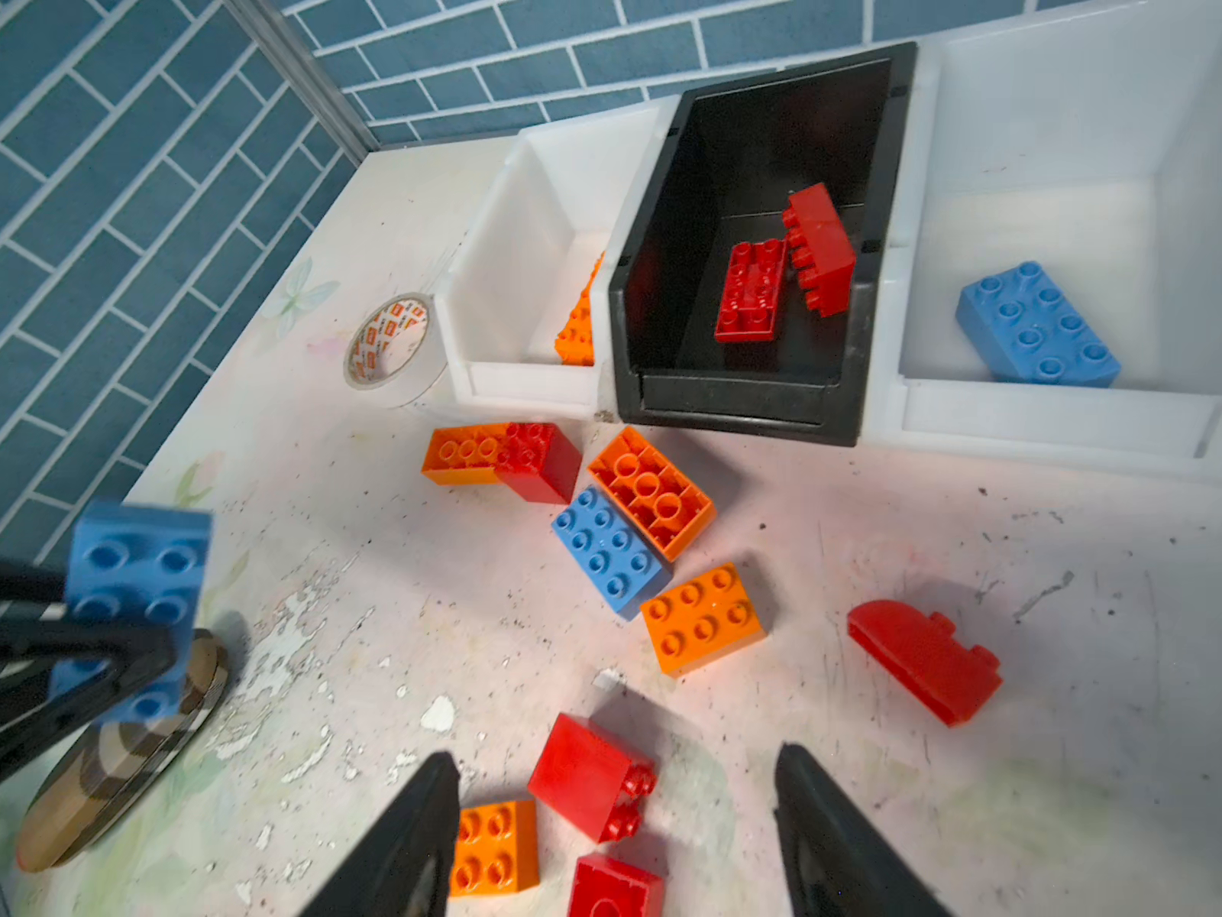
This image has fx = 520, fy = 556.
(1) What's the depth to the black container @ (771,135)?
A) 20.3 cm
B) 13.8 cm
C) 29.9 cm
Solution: C) 29.9 cm
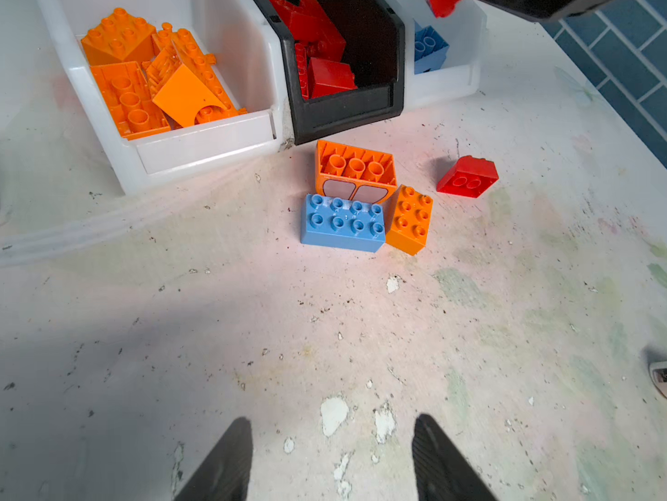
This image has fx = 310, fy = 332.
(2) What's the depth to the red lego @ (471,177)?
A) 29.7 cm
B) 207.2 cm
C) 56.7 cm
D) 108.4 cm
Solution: A) 29.7 cm
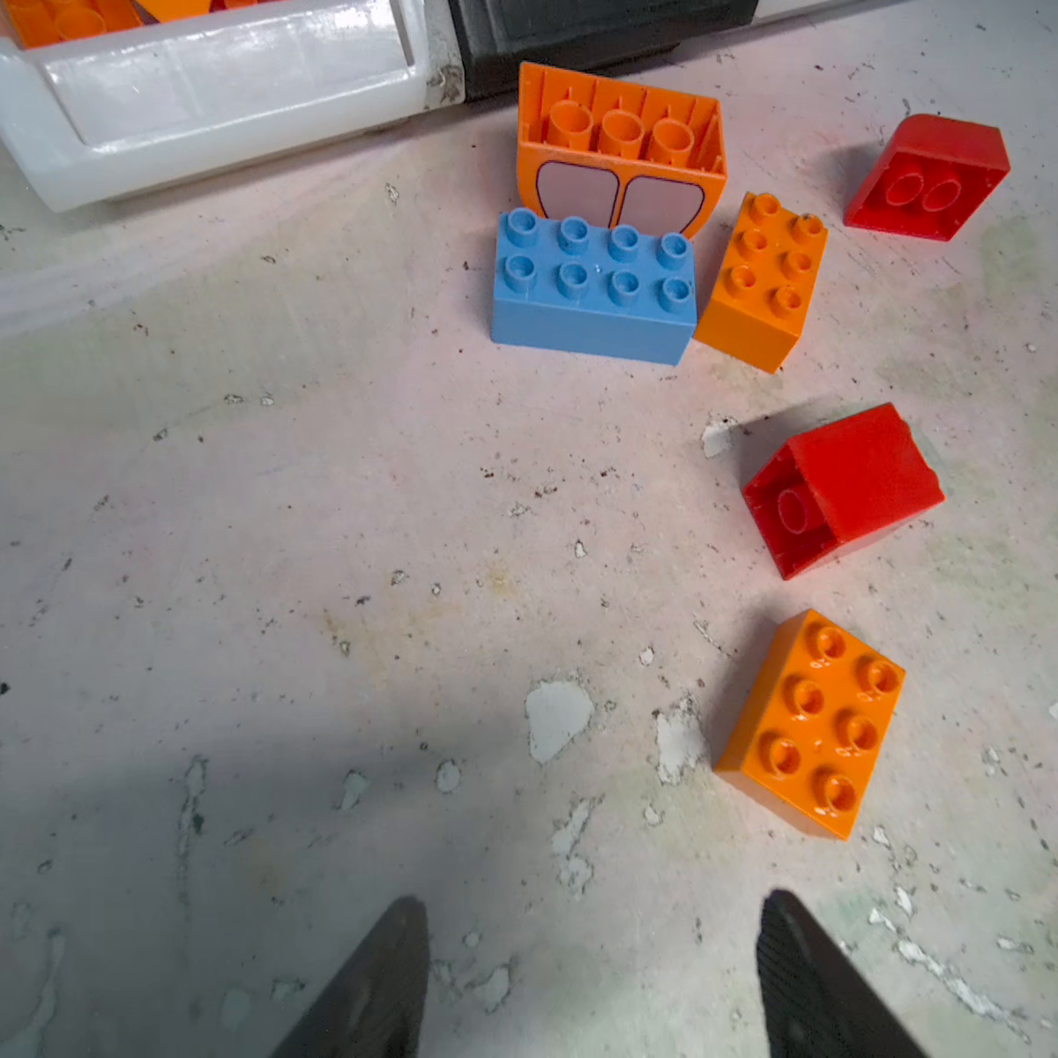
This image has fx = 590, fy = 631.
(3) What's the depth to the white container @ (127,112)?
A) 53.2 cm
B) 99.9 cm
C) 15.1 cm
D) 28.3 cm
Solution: C) 15.1 cm
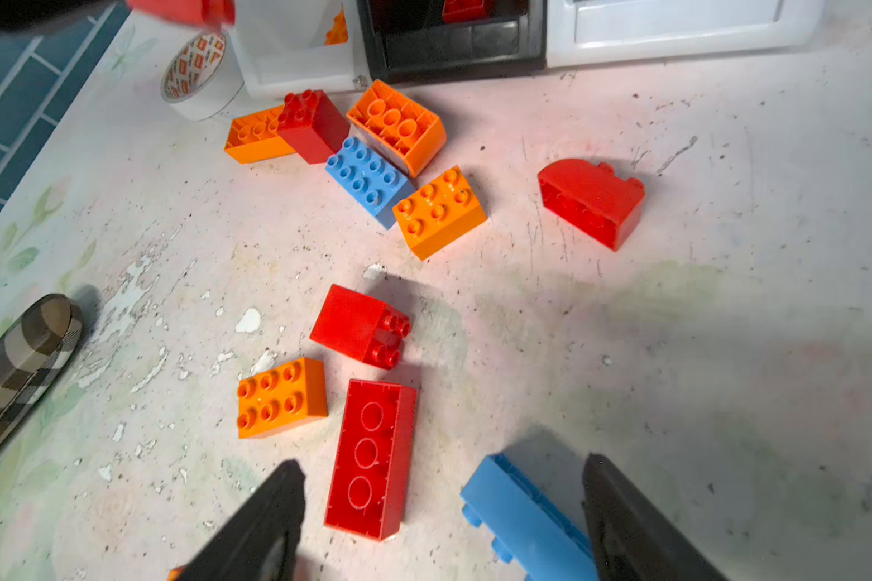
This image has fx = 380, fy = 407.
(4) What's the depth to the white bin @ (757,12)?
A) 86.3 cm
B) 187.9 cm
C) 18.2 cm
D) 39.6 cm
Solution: C) 18.2 cm
